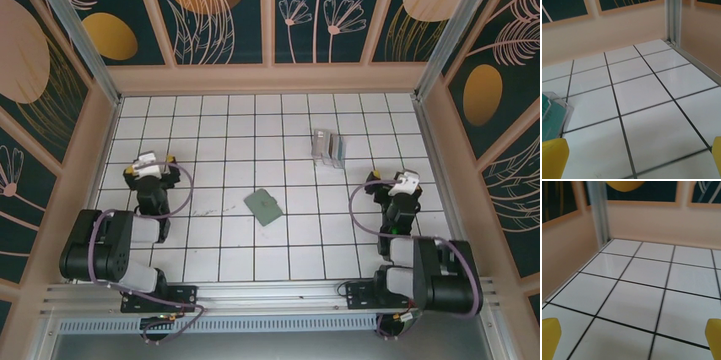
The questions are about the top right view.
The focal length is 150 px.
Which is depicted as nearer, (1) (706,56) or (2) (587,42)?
(1) (706,56)

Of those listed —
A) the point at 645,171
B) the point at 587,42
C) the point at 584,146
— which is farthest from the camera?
the point at 587,42

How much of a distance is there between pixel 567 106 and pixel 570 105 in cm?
1.8

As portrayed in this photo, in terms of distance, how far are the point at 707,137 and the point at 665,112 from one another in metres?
0.072

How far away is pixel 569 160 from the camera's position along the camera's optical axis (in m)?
0.203

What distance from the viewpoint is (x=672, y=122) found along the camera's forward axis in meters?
0.225

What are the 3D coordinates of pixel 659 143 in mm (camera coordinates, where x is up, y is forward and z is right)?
(-74, 201, 39)

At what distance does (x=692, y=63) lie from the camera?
1.168 ft

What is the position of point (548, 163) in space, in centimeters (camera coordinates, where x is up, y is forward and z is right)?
(-3.8, 7.6, -4.3)

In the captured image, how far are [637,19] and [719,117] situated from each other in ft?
1.326

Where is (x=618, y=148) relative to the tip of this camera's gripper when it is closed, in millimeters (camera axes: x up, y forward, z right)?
(-47, 113, -23)

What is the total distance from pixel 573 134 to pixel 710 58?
358mm

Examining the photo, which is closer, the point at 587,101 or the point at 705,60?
the point at 587,101

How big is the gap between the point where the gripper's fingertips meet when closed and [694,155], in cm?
12.3

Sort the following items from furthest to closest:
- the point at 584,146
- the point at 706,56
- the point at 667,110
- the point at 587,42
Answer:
the point at 587,42 → the point at 706,56 → the point at 667,110 → the point at 584,146

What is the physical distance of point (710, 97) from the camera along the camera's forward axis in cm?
25.1

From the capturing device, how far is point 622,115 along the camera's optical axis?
9.99 inches

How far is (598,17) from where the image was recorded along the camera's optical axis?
18.17 inches

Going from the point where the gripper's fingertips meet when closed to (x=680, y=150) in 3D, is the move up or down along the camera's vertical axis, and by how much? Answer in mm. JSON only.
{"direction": "down", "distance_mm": 44}

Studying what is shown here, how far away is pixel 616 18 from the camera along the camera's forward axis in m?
0.474

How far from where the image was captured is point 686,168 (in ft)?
0.554

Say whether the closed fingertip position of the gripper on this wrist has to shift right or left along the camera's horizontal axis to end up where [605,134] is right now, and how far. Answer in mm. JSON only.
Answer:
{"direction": "left", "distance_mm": 45}

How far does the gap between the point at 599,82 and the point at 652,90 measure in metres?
0.131

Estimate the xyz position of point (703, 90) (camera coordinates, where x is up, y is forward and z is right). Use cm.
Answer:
(-0.2, 26.8, 13.5)

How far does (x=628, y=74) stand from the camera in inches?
14.00

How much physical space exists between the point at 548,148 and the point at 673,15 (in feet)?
1.697

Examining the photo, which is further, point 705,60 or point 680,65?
point 705,60
